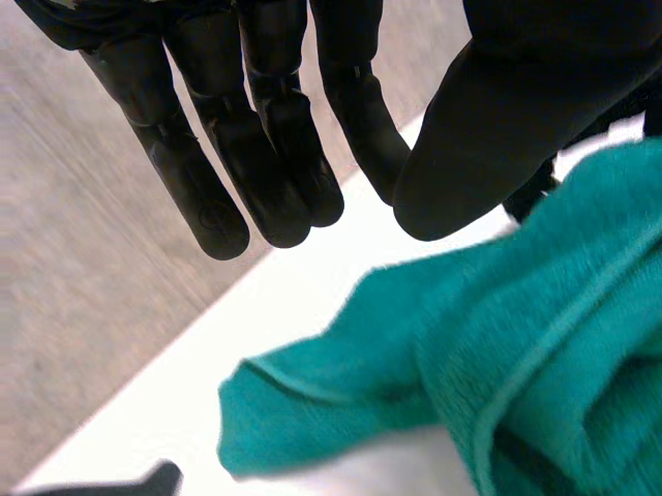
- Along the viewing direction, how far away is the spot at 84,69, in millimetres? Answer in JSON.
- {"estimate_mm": 560}
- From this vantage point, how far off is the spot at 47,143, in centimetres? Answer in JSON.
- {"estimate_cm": 53.7}
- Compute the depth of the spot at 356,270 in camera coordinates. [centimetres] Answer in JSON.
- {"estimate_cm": 45.3}
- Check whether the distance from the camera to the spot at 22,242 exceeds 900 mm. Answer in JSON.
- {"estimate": false}
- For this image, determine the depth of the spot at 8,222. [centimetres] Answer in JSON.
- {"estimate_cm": 51.6}
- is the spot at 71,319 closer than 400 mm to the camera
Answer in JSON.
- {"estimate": false}
